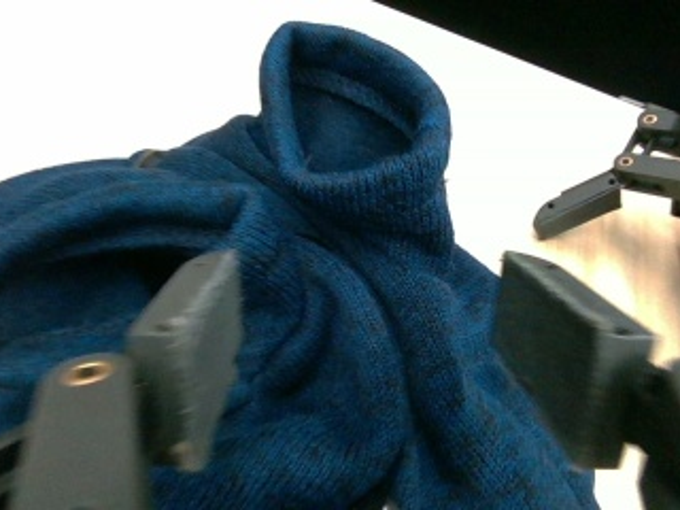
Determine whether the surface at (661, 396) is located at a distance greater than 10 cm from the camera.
no

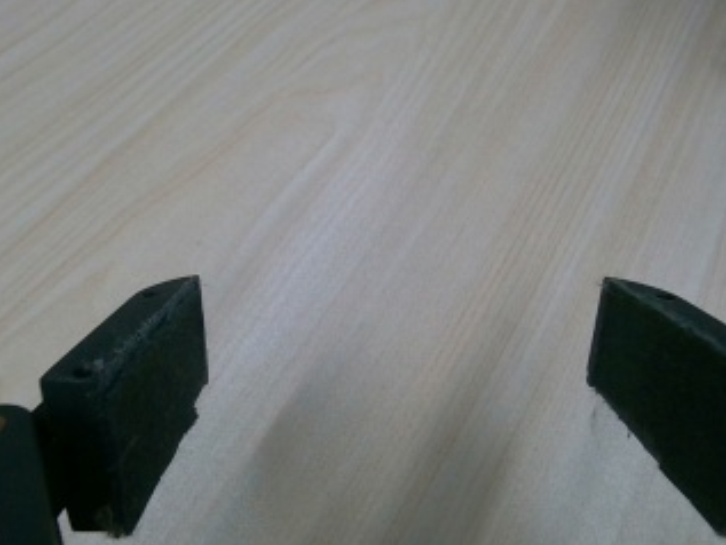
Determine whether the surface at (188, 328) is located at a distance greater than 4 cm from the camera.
yes

